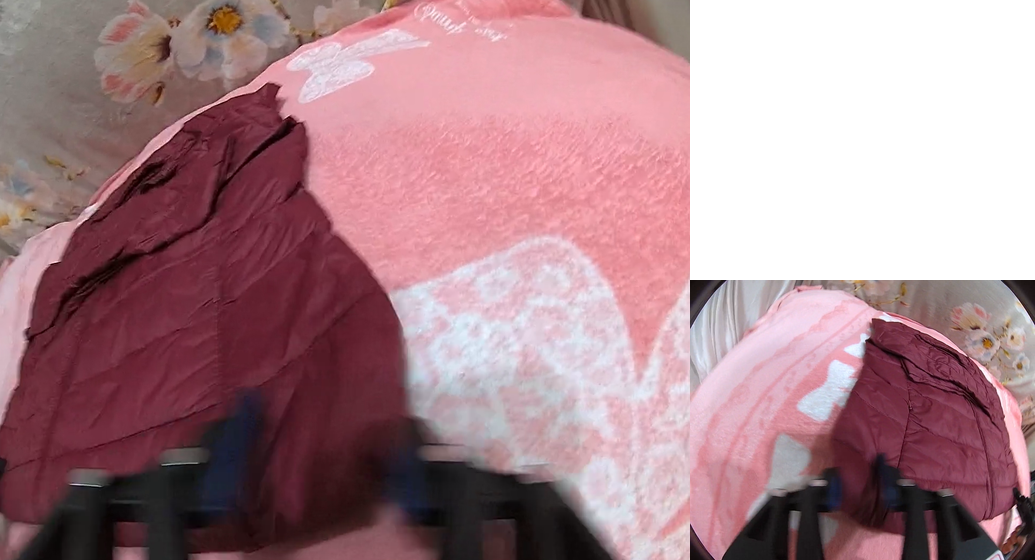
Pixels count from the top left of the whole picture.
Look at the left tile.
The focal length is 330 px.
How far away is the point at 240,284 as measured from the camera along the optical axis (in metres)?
0.182

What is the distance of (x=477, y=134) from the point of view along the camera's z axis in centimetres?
20.0

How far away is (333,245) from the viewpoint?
0.581 feet

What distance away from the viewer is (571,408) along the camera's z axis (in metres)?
0.086

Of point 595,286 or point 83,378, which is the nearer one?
point 595,286

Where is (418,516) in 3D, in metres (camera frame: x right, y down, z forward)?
(0.019, 0.054, 0.061)

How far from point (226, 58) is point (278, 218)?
521 mm

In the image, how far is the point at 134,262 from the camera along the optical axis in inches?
9.44

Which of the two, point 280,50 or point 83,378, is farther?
point 280,50

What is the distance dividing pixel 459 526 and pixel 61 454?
0.800ft

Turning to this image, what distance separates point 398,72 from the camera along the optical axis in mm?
326

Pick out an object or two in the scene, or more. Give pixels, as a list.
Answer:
- blanket (463, 12)

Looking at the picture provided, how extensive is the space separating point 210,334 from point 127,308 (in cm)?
9.6

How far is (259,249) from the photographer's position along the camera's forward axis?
195mm

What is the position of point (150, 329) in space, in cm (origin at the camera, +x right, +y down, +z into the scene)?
(-12.3, 3.0, 18.2)

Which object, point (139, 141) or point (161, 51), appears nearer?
point (161, 51)

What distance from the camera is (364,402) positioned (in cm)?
11.9

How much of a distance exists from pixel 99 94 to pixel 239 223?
0.539 metres
